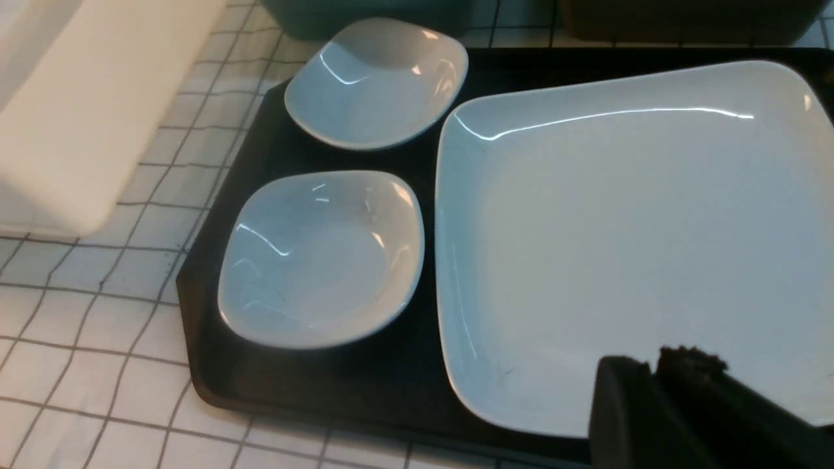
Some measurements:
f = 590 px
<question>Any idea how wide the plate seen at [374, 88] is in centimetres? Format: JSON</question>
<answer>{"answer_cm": 12.6}</answer>
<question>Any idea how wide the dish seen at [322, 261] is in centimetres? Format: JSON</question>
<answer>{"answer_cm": 12.8}</answer>
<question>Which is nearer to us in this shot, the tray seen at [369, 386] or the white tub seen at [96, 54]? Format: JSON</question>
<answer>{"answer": "tray"}</answer>
